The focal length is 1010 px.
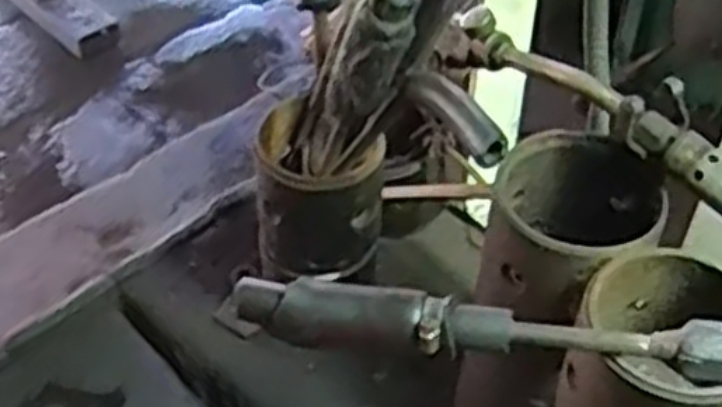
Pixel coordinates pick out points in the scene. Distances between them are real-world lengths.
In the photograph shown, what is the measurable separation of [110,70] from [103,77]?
1.12 inches

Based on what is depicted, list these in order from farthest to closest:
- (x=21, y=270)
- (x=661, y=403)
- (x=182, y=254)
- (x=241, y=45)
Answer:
(x=241, y=45), (x=21, y=270), (x=182, y=254), (x=661, y=403)

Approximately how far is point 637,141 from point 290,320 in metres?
0.202

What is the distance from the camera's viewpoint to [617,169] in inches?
21.63

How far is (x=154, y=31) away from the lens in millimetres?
2849

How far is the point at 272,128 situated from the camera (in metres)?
0.643

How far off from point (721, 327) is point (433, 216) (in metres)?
0.370

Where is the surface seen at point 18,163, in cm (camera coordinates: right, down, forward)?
(-84.1, -9.8, 252.0)

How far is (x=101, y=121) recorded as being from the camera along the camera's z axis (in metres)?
2.603

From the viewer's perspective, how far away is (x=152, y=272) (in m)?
0.765

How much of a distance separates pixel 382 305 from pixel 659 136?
174 millimetres

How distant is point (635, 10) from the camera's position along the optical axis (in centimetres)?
212.5

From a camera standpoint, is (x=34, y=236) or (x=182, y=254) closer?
(x=182, y=254)

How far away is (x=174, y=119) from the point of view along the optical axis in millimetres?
2651

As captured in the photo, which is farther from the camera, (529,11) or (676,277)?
(529,11)

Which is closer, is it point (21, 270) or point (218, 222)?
point (218, 222)

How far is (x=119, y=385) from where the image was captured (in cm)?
71.0

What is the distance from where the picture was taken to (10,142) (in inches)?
100.94

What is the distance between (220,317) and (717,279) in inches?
14.73

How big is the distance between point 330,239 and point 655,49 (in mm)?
1617

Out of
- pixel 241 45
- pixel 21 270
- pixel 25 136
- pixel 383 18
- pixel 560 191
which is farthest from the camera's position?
pixel 241 45

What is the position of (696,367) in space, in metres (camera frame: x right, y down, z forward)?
(0.144, 0.070, 0.427)

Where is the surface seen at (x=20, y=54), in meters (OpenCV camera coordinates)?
(-0.933, -0.409, 2.816)
